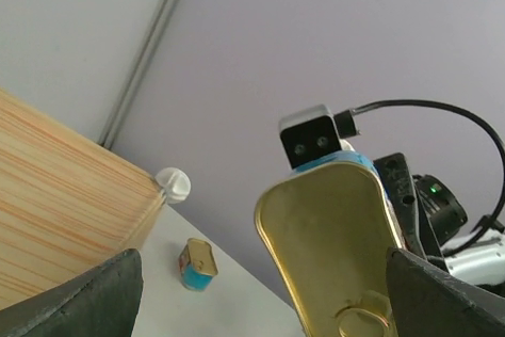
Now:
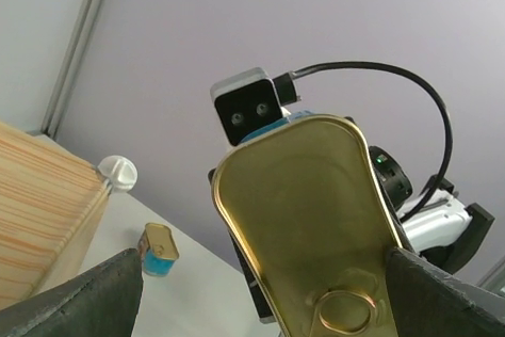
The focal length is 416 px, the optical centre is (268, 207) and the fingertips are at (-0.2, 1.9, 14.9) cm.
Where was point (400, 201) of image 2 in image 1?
[454, 231]
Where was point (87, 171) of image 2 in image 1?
[145, 179]
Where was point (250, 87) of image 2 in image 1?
[313, 122]
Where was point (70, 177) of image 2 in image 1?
[129, 184]
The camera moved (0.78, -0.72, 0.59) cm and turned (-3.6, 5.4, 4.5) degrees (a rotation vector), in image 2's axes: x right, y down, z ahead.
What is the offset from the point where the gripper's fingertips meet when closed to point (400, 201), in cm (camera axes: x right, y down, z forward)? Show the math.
Match in image 1: (454, 231)
Lens distortion: small
Corrected for the turn = (454, 231) rotated by (3.6, -5.4, -4.5) degrees = (409, 192)
Disparity in x = 409 - 400 = 9 px, too small to triangulate
Depth ≈ 34.6 cm
Right of the camera = (x - centre x) × depth / focal length = (400 - 268) × 34.6 / 416 = 11.0 cm
Down from the camera = (y - centre y) × depth / focal length = (201 - 207) × 34.6 / 416 = -0.5 cm
From the fingertips = (right, down, depth) - fingertips = (11.0, -0.5, 34.6) - (-0.2, 1.9, 14.9) = (11.2, -2.4, 19.7) cm
If I closed now, would that point be between the fingertips? no
